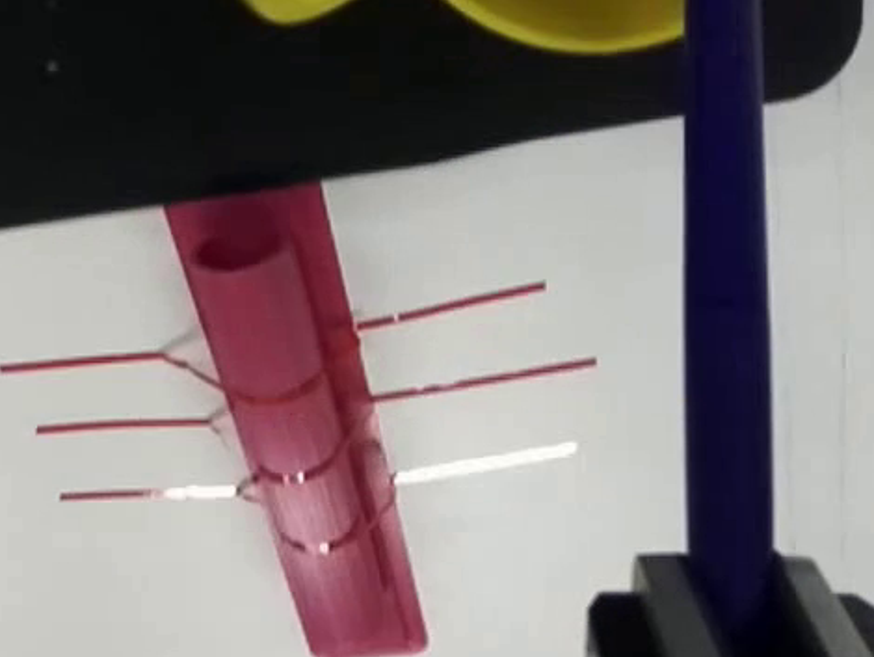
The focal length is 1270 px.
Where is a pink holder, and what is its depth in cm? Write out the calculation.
Position in the image: (296, 430)
Edges: (239, 443), (374, 408)
Span in the image = sqrt((374 - 239)^2 + (443 - 408)^2) = 139 px
Real span: about 4.4 cm
Depth = focal length * real span / span in the image = 1270 * 4.4 / 139 = 40.2 cm
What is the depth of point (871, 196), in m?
0.351
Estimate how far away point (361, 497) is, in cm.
40.3
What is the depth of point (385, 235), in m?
0.356
